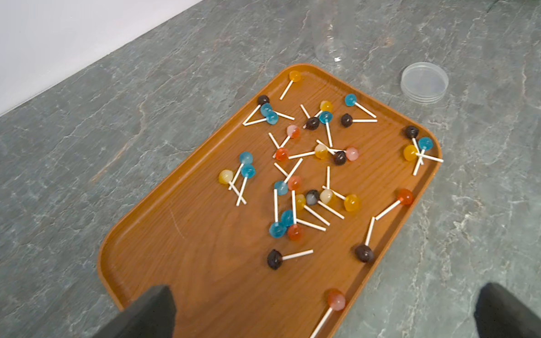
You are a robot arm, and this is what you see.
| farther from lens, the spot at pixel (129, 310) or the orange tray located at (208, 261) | orange tray located at (208, 261) |
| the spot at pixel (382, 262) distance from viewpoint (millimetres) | 276 |
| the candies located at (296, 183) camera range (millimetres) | 317 |
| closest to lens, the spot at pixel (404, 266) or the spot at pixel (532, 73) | spot at pixel (404, 266) |
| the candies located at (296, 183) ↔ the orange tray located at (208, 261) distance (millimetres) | 106 |
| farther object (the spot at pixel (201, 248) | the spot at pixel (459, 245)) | spot at pixel (201, 248) |
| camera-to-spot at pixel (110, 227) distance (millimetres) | 358 |
